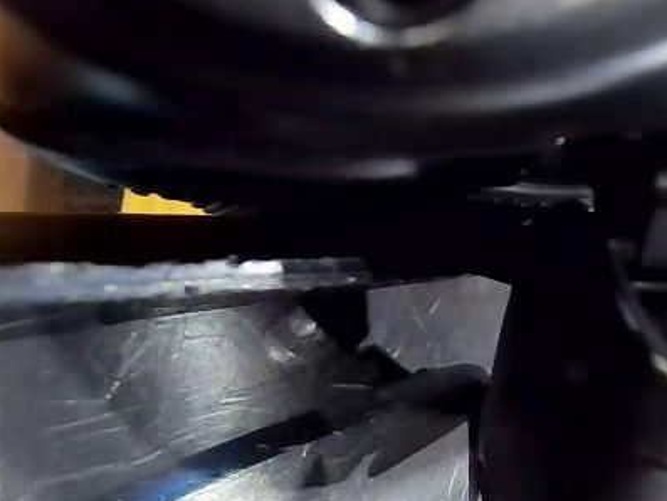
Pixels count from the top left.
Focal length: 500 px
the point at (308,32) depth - 4.5 cm
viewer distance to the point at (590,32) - 4.2 cm
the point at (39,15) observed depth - 4.8 cm
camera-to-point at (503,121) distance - 4.7 cm
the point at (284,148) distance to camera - 5.4 cm
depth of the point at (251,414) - 8.7 cm
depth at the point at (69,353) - 6.6 cm
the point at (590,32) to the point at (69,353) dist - 6.7 cm
